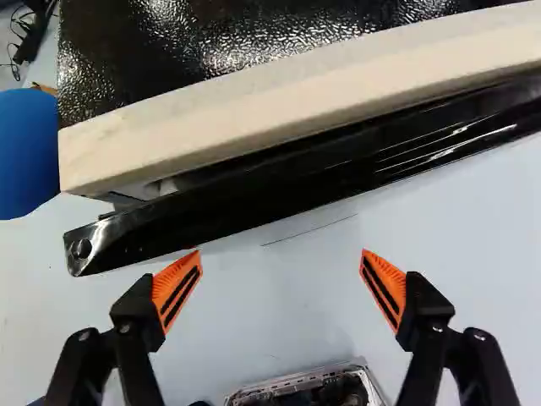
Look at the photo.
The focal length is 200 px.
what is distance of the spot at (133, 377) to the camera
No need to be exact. About 83 mm
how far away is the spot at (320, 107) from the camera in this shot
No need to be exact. About 135 mm
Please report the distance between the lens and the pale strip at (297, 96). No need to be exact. About 137 mm
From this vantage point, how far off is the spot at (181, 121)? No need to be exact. About 141 mm
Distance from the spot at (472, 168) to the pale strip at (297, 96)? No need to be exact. About 1162 mm
